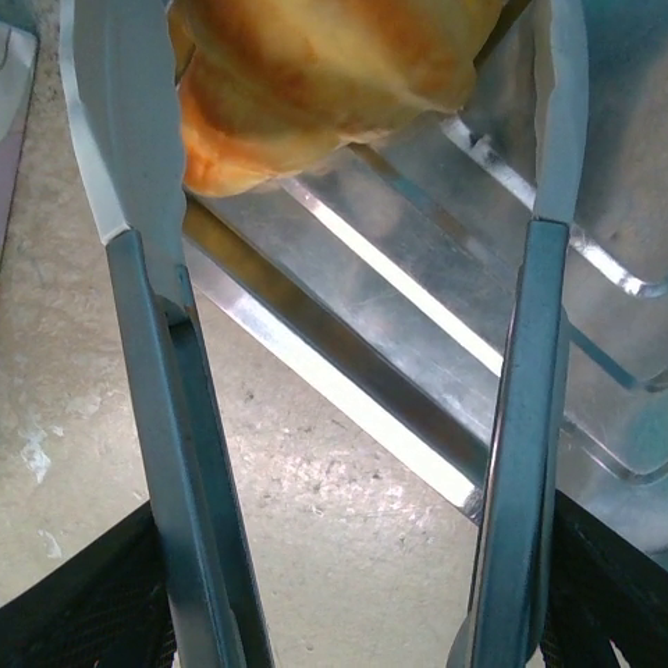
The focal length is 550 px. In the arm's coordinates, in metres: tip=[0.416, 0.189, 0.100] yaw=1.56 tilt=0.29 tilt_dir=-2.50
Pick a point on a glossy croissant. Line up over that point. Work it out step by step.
Glossy croissant: at (285, 80)
Going straight down, the gripper lands at: (405, 361)
Gap right in the picture ≈ -0.024 m
Gap up in the picture ≈ 0.080 m
Picture right, in the arm's axes = (cos(yaw), sin(yaw)) = (cos(1.56), sin(1.56)) = (0.011, 1.000)
Picture up, in the arm's axes = (-sin(yaw), cos(yaw)) = (-1.000, 0.011)
Move = gap right * picture right + gap up * picture up = -0.024 * (0.011, 1.000) + 0.080 * (-1.000, 0.011) = (-0.080, -0.023) m
Goal = tip + move = (0.416, 0.189) + (-0.080, -0.023) = (0.336, 0.166) m
Length of the move = sqrt((-0.080)^2 + (-0.023)^2) = 0.083 m
Lined up before the move (within 0.02 m)? 0.083 >= 0.02, so no
